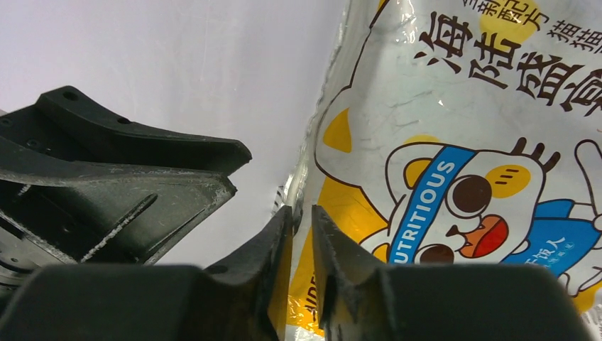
Quick one: point <507, 87> nearer the lens than point <180, 324>?
[A] No [B] Yes
=> [A]
Depth of point <471, 209> from the viewer?
[A] 18 cm [B] 35 cm
=> [A]
Compute the depth of point <174, 65> in camera coordinates.
[A] 51 cm [B] 89 cm
=> [A]
Farther one, point <236, 64> or point <191, 187>?
[A] point <236, 64> [B] point <191, 187>
=> [A]
